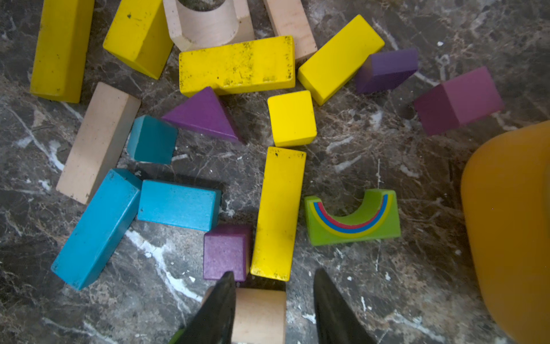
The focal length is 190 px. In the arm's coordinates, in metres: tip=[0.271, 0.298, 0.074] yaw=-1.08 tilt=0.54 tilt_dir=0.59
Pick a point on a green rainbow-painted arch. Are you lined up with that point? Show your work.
Green rainbow-painted arch: at (353, 220)
Spot straight below the gripper: (278, 249)
Offset right in the picture: about 0.052 m
Offset up in the picture: about 0.021 m
Picture right, in the arm's axes = (cos(yaw), sin(yaw)) = (cos(-1.08), sin(-1.08)) = (0.471, -0.882)
Picture up, in the arm's axes = (-sin(yaw), cos(yaw)) = (0.882, 0.471)
Move = offset right * picture right + offset up * picture up = 0.052 * (0.471, -0.882) + 0.021 * (0.882, 0.471) = (0.043, -0.036) m
New position = tip + move = (0.271, 0.298) + (0.043, -0.036) = (0.314, 0.262) m
Length of the move = sqrt(0.043^2 + (-0.036)^2) = 0.056 m
Lined up (within 0.02 m)? 0.056 >= 0.02, so no
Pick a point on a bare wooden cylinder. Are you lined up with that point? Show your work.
Bare wooden cylinder: at (259, 315)
Spot straight below the gripper: (278, 249)
Offset right in the picture: about -0.012 m
Offset up in the picture: about -0.038 m
Picture right, in the arm's axes = (cos(yaw), sin(yaw)) = (cos(-1.08), sin(-1.08)) = (0.471, -0.882)
Picture up, in the arm's axes = (-sin(yaw), cos(yaw)) = (0.882, 0.471)
Move = offset right * picture right + offset up * picture up = -0.012 * (0.471, -0.882) + (-0.038) * (0.882, 0.471) = (-0.039, -0.007) m
New position = tip + move = (0.271, 0.298) + (-0.039, -0.007) = (0.232, 0.291) m
Length of the move = sqrt((-0.039)^2 + (-0.007)^2) = 0.040 m
Lined up (within 0.02 m)? 0.040 >= 0.02, so no
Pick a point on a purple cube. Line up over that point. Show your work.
Purple cube: at (225, 252)
Spot straight below the gripper: (278, 249)
Offset right in the picture: about -0.035 m
Offset up in the picture: about 0.002 m
Picture right, in the arm's axes = (cos(yaw), sin(yaw)) = (cos(-1.08), sin(-1.08)) = (0.471, -0.882)
Picture up, in the arm's axes = (-sin(yaw), cos(yaw)) = (0.882, 0.471)
Move = offset right * picture right + offset up * picture up = -0.035 * (0.471, -0.882) + 0.002 * (0.882, 0.471) = (-0.015, 0.032) m
New position = tip + move = (0.271, 0.298) + (-0.015, 0.032) = (0.256, 0.330) m
Length of the move = sqrt((-0.015)^2 + 0.032^2) = 0.035 m
Lined up already (within 0.02 m)? 0.035 >= 0.02, so no
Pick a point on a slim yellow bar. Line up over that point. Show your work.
Slim yellow bar: at (278, 212)
Spot straight below the gripper: (278, 249)
Offset right in the picture: about 0.000 m
Offset up in the picture: about 0.025 m
Picture right, in the arm's axes = (cos(yaw), sin(yaw)) = (cos(-1.08), sin(-1.08)) = (0.471, -0.882)
Picture up, in the arm's axes = (-sin(yaw), cos(yaw)) = (0.882, 0.471)
Move = offset right * picture right + offset up * picture up = 0.000 * (0.471, -0.882) + 0.025 * (0.882, 0.471) = (0.022, 0.012) m
New position = tip + move = (0.271, 0.298) + (0.022, 0.012) = (0.293, 0.310) m
Length of the move = sqrt(0.022^2 + 0.012^2) = 0.025 m
Lined up already (within 0.02 m)? 0.025 >= 0.02, so no
